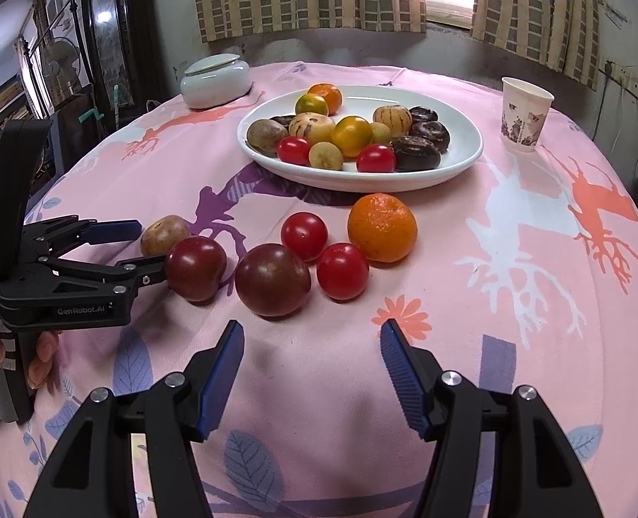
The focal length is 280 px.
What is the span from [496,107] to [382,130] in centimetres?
28.6

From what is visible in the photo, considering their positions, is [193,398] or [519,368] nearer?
[193,398]

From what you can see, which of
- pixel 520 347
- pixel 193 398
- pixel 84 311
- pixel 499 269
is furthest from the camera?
pixel 499 269

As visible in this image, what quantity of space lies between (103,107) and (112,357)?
1.81 m

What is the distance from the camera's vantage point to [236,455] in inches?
4.10

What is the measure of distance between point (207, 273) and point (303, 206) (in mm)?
95

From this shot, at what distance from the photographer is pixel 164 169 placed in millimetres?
279

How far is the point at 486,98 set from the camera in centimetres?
35.6

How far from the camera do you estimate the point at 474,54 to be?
2.062 ft

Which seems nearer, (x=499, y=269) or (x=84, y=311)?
(x=84, y=311)

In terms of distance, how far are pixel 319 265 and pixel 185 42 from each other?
1507 millimetres

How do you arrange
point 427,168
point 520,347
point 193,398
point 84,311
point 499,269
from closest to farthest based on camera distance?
point 193,398 → point 84,311 → point 520,347 → point 499,269 → point 427,168

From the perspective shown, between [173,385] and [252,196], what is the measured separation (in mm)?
183

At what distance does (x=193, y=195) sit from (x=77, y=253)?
0.14 meters

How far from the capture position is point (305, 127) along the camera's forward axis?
0.753 ft

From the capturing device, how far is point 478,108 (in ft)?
1.08

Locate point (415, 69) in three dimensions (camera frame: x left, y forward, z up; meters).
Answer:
(-0.348, 0.771, 0.673)

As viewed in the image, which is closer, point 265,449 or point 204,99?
point 265,449

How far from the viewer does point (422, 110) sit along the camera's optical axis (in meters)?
0.27

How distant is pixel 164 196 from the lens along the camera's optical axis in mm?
243

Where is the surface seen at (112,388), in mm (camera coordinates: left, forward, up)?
(129, 123, -83)

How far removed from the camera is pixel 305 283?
145mm

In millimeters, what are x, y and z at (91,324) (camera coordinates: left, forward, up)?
(116, 103, -34)
